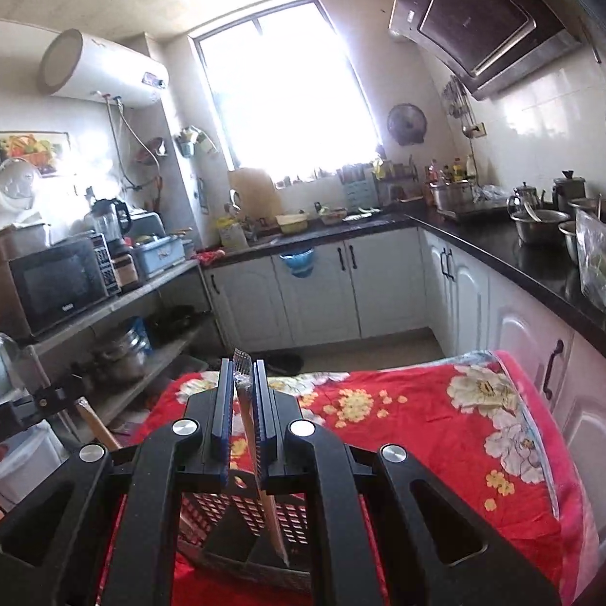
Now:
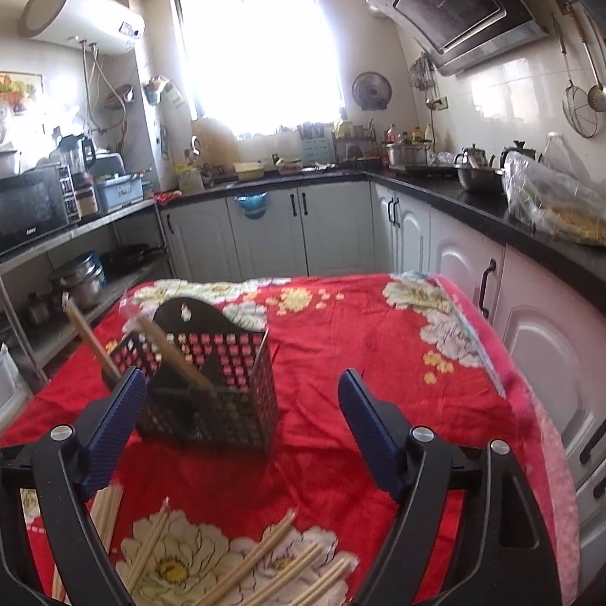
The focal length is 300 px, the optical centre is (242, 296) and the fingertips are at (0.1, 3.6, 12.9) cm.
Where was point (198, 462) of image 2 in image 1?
[253, 600]
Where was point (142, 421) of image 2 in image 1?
[194, 556]
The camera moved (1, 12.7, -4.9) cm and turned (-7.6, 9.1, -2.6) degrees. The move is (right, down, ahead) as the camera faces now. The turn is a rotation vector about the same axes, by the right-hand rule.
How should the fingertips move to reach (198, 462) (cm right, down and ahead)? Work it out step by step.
In image 1: (253, 600)
Lens distortion: too large to triangulate
Estimated depth ≈ 29.1 cm
Right of the camera ≈ -4.9 cm
Down from the camera ≈ 18.3 cm
From the fingertips = (right, down, depth) - fingertips = (-4.9, 18.3, 29.1) - (0.1, 3.6, 12.9) = (-5.0, 14.7, 16.2) cm
Between the fingers? no
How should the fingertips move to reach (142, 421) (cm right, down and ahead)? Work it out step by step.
In image 1: (194, 556)
Lens distortion: too large to triangulate
Estimated depth ≈ 32.6 cm
Right of the camera ≈ -12.1 cm
Down from the camera ≈ 15.2 cm
From the fingertips = (right, down, depth) - fingertips = (-12.1, 15.2, 32.6) - (0.1, 3.6, 12.9) = (-12.2, 11.6, 19.7) cm
Between the fingers? no
